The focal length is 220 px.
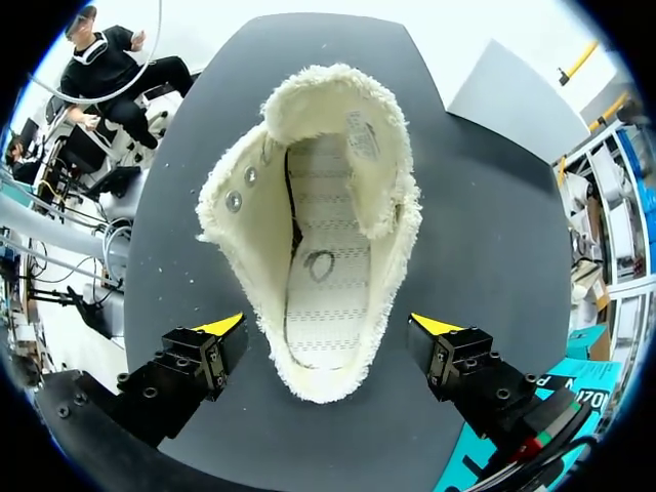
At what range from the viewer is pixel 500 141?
229 mm

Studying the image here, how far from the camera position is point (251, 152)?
10.1cm

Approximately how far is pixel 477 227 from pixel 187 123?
1.220 feet

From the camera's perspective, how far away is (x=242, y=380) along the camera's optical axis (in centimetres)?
15.2

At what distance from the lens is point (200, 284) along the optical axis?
6.61 inches

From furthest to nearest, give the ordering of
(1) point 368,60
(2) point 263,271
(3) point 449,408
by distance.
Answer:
1. (1) point 368,60
2. (3) point 449,408
3. (2) point 263,271

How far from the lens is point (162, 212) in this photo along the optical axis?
179mm

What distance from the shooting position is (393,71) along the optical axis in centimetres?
24.0

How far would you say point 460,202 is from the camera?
0.653ft

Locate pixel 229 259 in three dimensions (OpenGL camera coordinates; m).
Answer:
(-0.048, -0.008, -0.097)

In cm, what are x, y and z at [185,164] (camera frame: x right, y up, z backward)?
(-16.1, 8.8, -19.2)

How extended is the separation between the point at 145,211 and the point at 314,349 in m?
0.231

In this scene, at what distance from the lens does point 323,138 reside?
0.641 ft

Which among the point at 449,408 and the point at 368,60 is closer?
the point at 449,408

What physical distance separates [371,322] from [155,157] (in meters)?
0.301

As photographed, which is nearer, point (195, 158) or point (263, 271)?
point (263, 271)

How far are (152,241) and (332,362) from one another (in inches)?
8.37

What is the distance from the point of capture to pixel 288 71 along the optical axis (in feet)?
0.749

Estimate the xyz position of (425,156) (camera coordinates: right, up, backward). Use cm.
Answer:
(10.7, 9.6, -20.7)

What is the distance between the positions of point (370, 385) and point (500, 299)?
6.60 inches

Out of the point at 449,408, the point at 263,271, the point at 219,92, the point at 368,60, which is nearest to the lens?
the point at 263,271

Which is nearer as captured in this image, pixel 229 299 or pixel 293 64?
pixel 229 299

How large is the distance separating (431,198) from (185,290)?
25.4 centimetres
